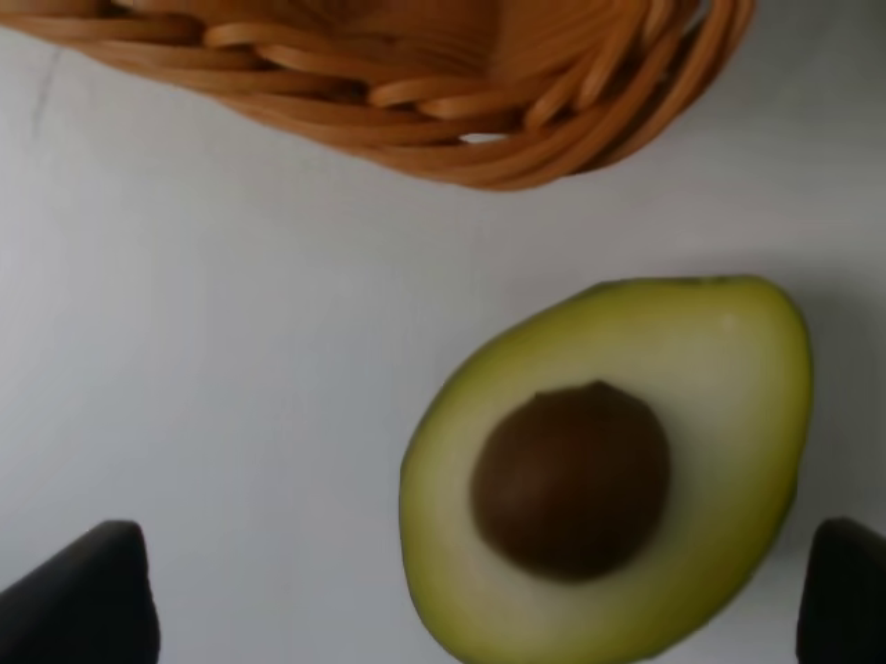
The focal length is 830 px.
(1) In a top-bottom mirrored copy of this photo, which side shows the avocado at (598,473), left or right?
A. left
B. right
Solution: B. right
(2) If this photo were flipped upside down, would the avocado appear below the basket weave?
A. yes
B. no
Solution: B. no
